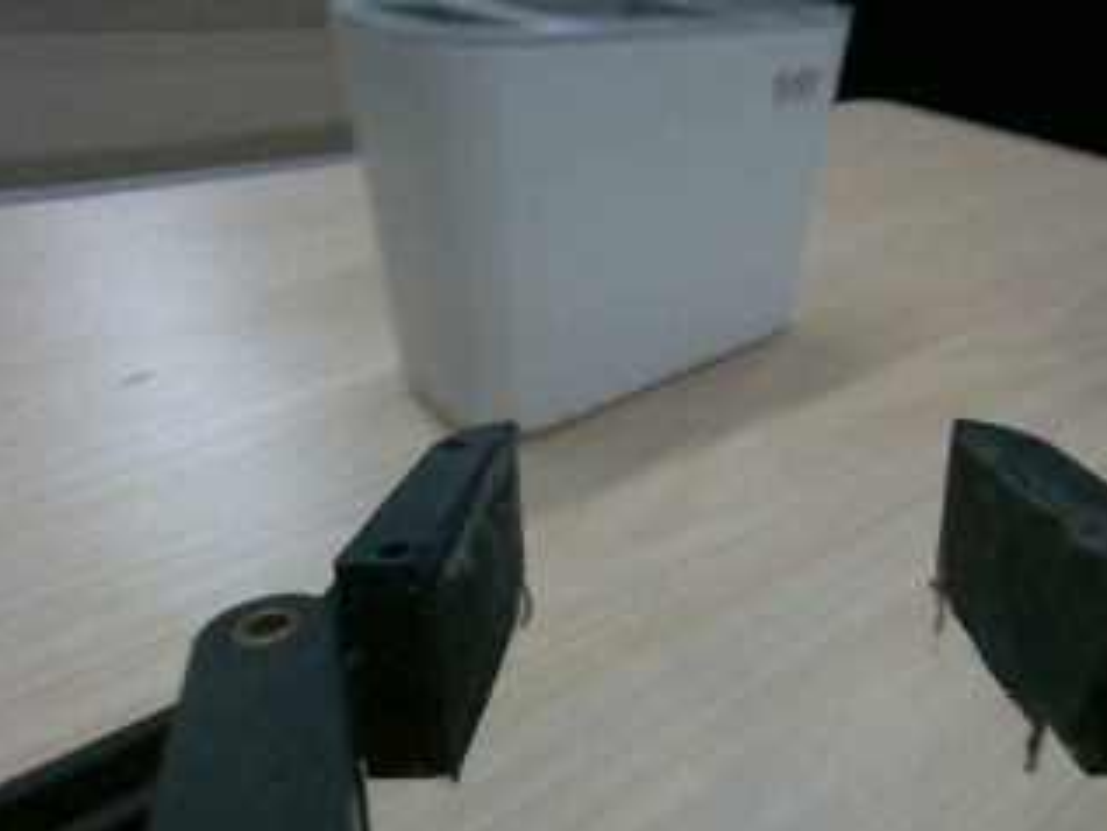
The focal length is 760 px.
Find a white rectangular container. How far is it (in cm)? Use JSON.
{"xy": [588, 134], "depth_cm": 18.7}
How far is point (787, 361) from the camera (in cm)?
27.7
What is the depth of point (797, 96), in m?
0.23
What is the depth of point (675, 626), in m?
0.17
